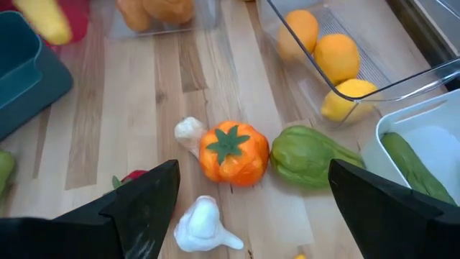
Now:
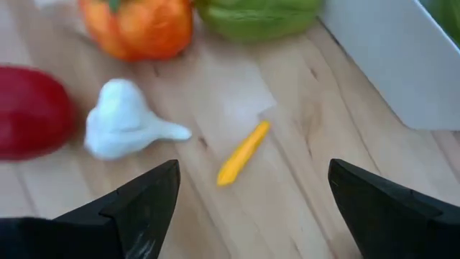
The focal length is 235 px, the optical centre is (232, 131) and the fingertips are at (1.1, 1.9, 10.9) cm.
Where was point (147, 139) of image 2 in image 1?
[213, 245]
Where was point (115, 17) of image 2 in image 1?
[219, 163]
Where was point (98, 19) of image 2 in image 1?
[208, 161]
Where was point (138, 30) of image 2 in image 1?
[230, 173]
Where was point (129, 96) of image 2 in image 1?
[211, 214]
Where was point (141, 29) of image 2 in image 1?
[232, 173]
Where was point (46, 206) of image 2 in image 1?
out of view
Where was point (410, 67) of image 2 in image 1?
out of view
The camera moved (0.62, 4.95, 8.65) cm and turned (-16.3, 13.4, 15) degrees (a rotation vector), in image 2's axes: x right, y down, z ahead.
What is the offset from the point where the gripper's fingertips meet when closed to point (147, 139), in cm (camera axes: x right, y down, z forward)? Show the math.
Same point in image 1: (213, 245)
Lens distortion: small
With the camera's turn undone = (213, 245) rotated by (16.3, -13.4, -15) degrees = (181, 181)
Shift in y = 181 - 139 = 42 px
Pixels from centre = 181 - 131 = 50 px
Depth = (focal length × move down - pixels from centre × move ahead) / shift = (235 × 4.95 - 50 × 8.65) / 42 = (1163.25 - 432.5) / 42 = 730.75 / 42 = 17.4 cm
Right of the camera = (x - centre x) × depth / focal length = (147 - 232) × 17.4 / 235 = -6.3 cm
Down from the camera = (y - centre y) × depth / focal length = (139 - 131) × 17.4 / 235 = 0.6 cm
Offset = (right, down, depth) - fingertips = (-6.3, 0.6, 17.4) - (1.1, 1.9, 10.9) = (-7.4, -1.3, 6.5) cm
Between the fingers? no
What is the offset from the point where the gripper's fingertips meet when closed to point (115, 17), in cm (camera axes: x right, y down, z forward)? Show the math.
Same point in image 1: (219, 163)
Lens distortion: small
With the camera's turn undone = (219, 163) rotated by (16.3, -13.4, -15) degrees = (163, 106)
Shift in y = 106 - 17 = 89 px
Pixels from centre = 106 - 131 = -25 px
Depth = (focal length × move down - pixels from centre × move ahead) / shift = (235 × 4.95 - (-25) × 8.65) / 89 = (1163.25 - (-216.25)) / 89 = 1379.5 / 89 = 15.5 cm
Right of the camera = (x - centre x) × depth / focal length = (115 - 232) × 15.5 / 235 = -7.7 cm
Down from the camera = (y - centre y) × depth / focal length = (17 - 131) × 15.5 / 235 = -7.5 cm
Offset = (right, down, depth) - fingertips = (-7.7, -7.5, 15.5) - (1.1, 1.9, 10.9) = (-8.8, -9.4, 4.6) cm
Between the fingers? no
